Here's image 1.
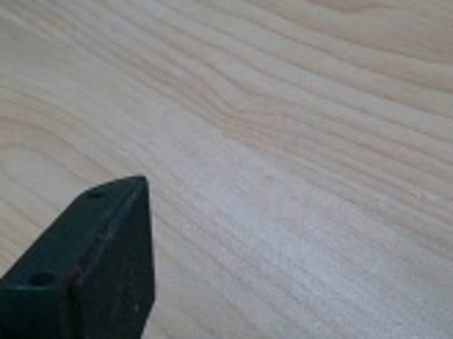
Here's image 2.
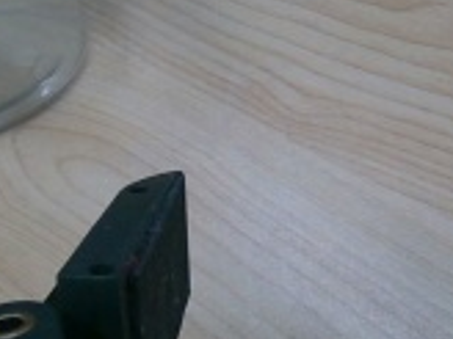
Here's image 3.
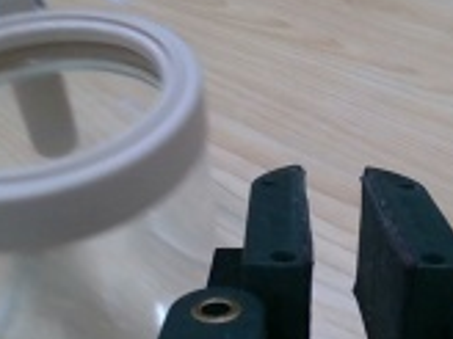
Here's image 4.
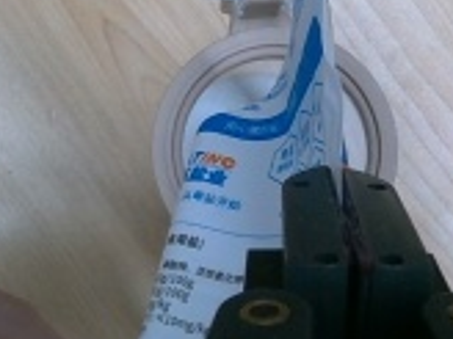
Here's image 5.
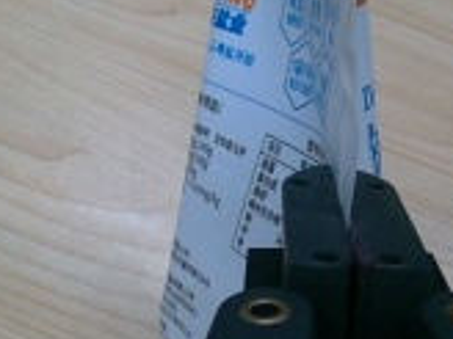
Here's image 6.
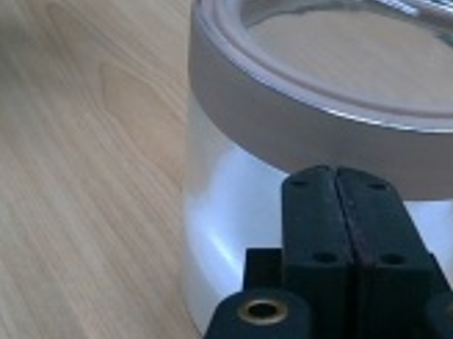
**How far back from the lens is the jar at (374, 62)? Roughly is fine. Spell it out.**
one hundred eleven millimetres

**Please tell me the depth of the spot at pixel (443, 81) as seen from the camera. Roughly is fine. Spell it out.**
one hundred nine millimetres

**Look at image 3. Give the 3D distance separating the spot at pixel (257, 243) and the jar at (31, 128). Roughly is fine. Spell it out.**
one hundred twenty-nine millimetres

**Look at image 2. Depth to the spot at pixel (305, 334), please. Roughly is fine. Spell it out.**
one hundred thirty-five millimetres

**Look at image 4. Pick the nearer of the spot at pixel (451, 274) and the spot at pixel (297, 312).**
the spot at pixel (297, 312)

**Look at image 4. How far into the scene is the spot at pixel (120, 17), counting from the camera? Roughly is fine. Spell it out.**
two hundred eighty-seven millimetres

